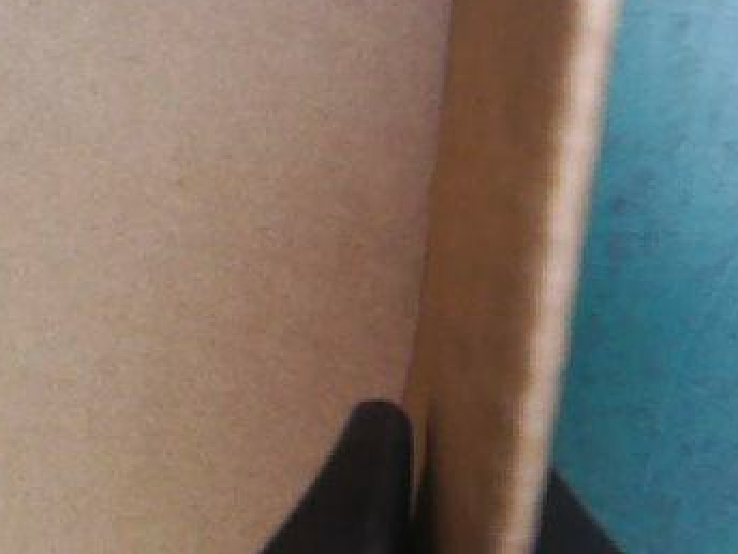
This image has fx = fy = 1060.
1. the camera and the surface at <112, 404> more than 0.34 m apart?
no
2. So how far is the surface at <69, 318> from the surface at <387, 127>? Report lengths in m.
The Euclidean distance from the surface at <69, 318> to the surface at <387, 127> measures 0.064 m.
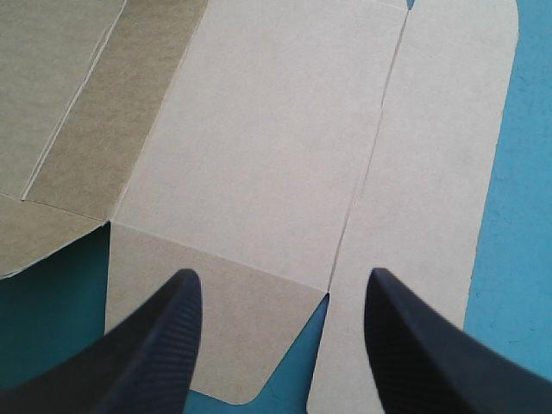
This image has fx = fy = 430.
3. the camera and the surface at <212, 368> more than 0.16 m apart?
yes
4. So how far is the surface at <537, 151> from the surface at <257, 28>? Report lengths in m.
The Euclidean distance from the surface at <537, 151> to the surface at <257, 28> measures 0.270 m.
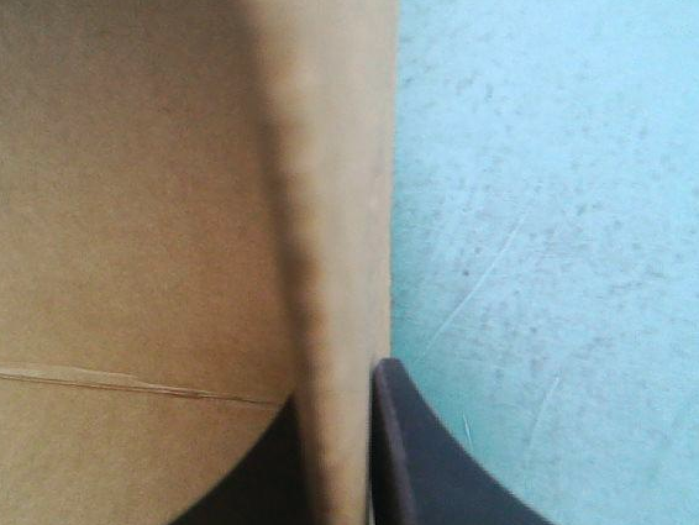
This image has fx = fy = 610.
5. the camera and the surface at <604, 150> more than 0.1 m apart?
yes
6. So how far is the surface at <490, 88> from the surface at <668, 336>? Report lengths in m.
The Euclidean distance from the surface at <490, 88> to the surface at <668, 336> measures 0.111 m.
